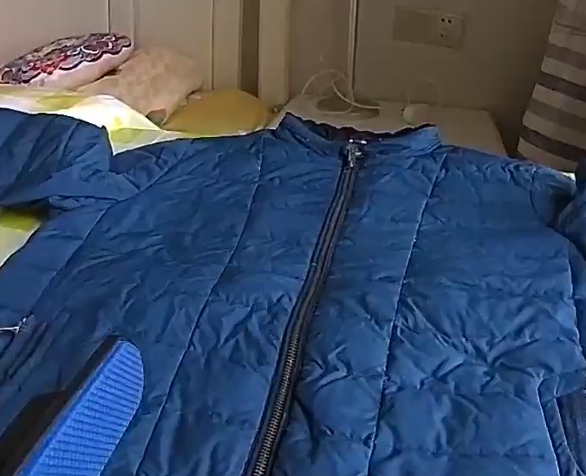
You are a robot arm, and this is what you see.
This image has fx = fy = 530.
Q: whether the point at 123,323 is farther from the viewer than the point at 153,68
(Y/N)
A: N
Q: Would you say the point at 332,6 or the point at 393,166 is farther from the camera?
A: point at 332,6
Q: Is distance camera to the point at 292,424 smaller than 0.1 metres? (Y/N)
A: N
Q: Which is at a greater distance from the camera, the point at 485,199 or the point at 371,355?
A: point at 485,199
